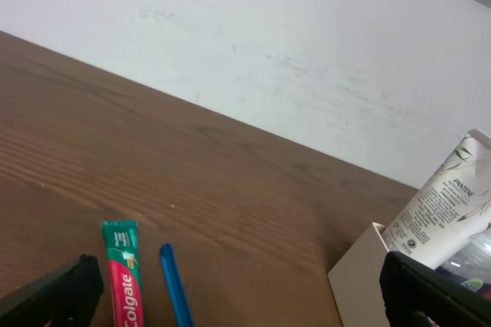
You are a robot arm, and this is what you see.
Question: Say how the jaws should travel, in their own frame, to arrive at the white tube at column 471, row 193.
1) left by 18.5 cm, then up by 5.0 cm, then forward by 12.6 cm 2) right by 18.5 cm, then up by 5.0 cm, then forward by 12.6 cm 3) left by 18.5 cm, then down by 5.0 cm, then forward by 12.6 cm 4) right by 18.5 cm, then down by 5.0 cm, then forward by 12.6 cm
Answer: 4) right by 18.5 cm, then down by 5.0 cm, then forward by 12.6 cm

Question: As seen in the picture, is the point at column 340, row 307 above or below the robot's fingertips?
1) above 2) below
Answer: 2) below

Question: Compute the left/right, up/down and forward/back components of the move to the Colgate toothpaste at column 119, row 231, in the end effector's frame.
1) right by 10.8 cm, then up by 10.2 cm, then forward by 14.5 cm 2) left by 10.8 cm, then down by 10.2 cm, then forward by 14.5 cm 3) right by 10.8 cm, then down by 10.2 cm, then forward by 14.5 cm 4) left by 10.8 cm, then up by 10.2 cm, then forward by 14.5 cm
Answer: 2) left by 10.8 cm, then down by 10.2 cm, then forward by 14.5 cm

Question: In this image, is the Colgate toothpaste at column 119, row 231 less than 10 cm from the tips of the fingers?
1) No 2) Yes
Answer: 1) No

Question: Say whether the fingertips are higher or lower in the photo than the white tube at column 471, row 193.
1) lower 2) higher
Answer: 1) lower

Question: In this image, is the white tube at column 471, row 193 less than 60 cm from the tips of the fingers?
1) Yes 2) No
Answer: 1) Yes

